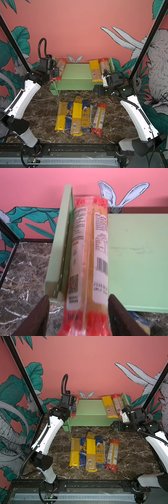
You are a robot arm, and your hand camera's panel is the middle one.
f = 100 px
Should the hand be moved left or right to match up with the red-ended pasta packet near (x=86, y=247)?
right
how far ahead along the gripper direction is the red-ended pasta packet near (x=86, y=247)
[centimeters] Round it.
9 centimeters
